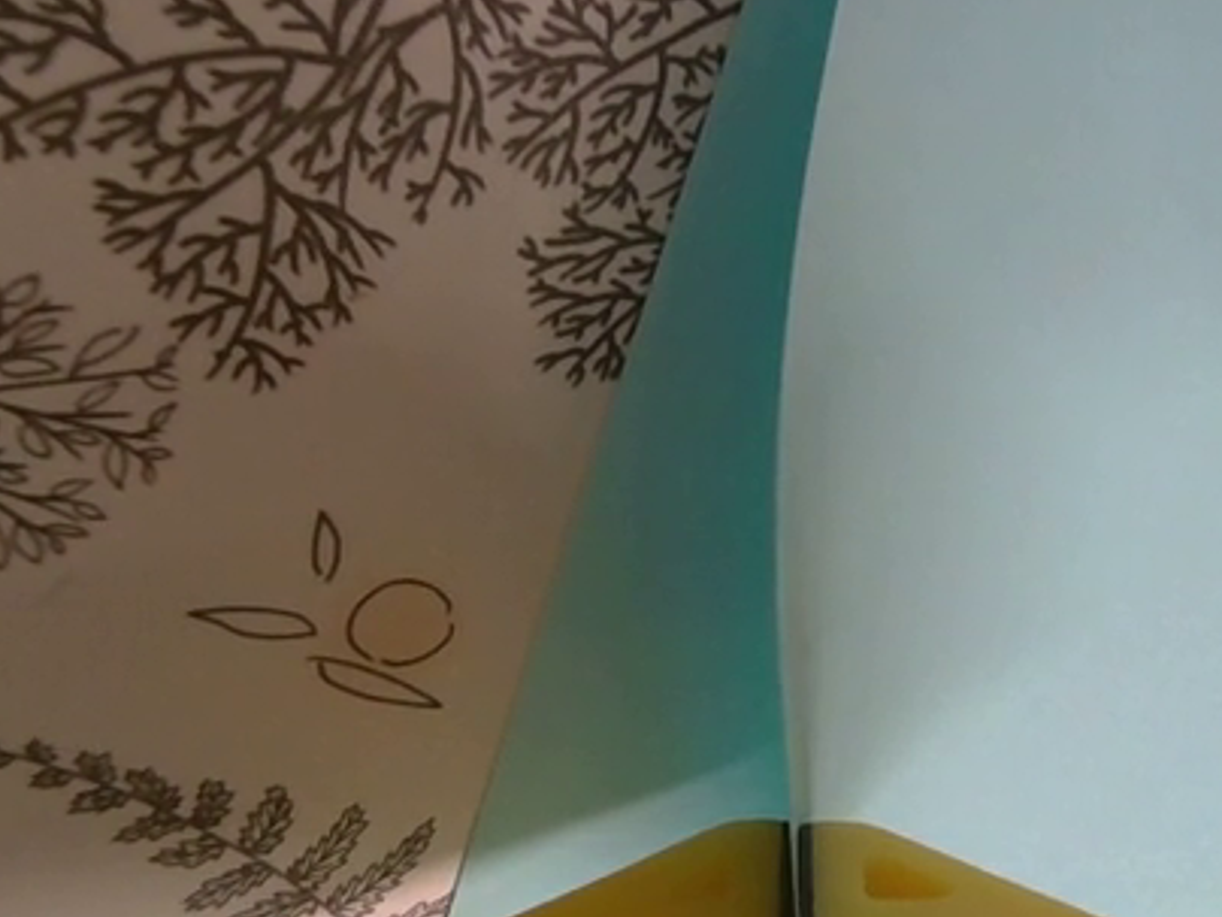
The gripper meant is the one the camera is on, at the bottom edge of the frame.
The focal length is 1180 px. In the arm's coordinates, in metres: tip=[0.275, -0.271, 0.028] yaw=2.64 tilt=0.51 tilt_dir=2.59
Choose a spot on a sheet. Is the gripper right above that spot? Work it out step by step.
Sheet: pixel (1159, 322)
Spot straight below the gripper: (723, 774)
Error right in the image ≈ 0.044 m
Error up in the image ≈ 0.034 m
Image right, in the arm's axes = (cos(yaw), sin(yaw)) = (cos(2.64), sin(2.64)) = (-0.877, 0.481)
Image up, in the arm's axes = (-sin(yaw), cos(yaw)) = (-0.481, -0.877)
Move = error right × image right + error up × image up = 0.044 × (-0.877, 0.481) + 0.034 × (-0.481, -0.877) = (-0.055, -0.009) m
Target = tip + move = (0.275, -0.271) + (-0.055, -0.009) = (0.220, -0.280) m
Distance to move = √((-0.055)² + (-0.009)²) = 0.056 m
Lined up (within 0.02 m)? 0.056 ≥ 0.02, so no
